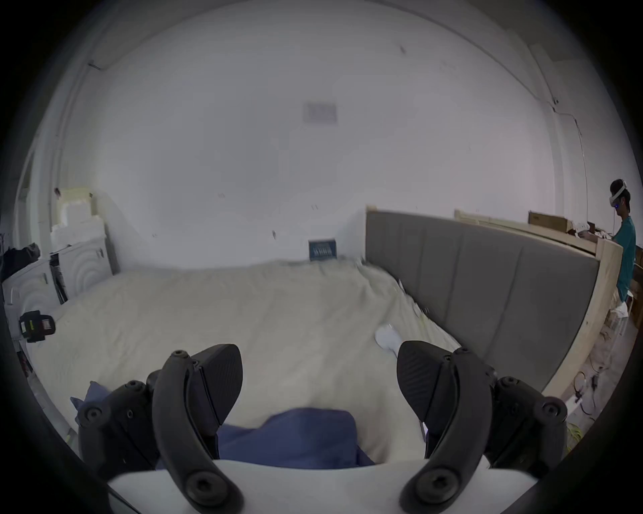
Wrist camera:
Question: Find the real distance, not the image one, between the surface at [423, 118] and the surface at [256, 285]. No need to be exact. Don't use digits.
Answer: sixty-four inches

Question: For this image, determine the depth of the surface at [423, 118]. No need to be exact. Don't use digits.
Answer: forty-two inches

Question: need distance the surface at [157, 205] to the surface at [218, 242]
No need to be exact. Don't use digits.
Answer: twenty-four inches

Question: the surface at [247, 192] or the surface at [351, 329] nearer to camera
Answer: the surface at [351, 329]

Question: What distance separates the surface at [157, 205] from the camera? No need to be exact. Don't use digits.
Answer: forty inches

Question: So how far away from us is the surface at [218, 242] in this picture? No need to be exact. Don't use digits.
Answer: forty-six inches

